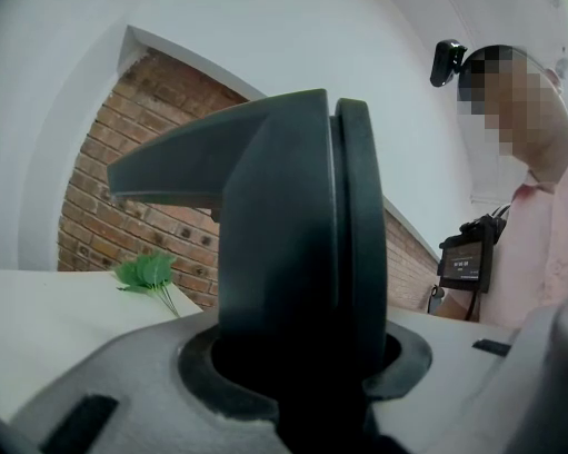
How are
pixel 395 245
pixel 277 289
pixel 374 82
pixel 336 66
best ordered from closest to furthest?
pixel 277 289, pixel 336 66, pixel 374 82, pixel 395 245

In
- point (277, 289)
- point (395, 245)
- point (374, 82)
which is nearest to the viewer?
point (277, 289)

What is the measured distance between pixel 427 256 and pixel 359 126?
2.10 meters

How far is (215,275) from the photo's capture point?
2.088 ft

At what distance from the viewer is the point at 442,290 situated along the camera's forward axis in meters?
1.68

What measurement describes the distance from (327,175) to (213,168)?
50 millimetres

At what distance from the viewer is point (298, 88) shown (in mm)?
466

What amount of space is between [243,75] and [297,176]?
1.868ft

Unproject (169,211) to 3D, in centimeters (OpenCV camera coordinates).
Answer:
(-40.0, -4.7, 53.3)

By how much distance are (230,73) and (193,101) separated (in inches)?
7.33

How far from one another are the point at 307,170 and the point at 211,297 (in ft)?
2.40

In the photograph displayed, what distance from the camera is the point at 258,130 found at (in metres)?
0.07

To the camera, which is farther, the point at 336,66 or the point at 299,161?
the point at 336,66

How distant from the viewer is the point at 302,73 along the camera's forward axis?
0.46 m

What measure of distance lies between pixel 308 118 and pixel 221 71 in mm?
575

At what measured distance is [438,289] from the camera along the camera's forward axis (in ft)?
5.36

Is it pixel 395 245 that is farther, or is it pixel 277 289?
pixel 395 245

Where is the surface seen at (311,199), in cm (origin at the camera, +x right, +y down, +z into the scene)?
(1.0, -1.0, 5.9)

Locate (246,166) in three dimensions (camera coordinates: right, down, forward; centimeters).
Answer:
(-1.6, -2.5, 6.7)

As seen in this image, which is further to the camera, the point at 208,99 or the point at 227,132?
the point at 208,99

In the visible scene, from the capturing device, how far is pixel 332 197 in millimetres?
58

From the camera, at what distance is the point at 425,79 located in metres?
0.79

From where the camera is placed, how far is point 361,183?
5.8 centimetres
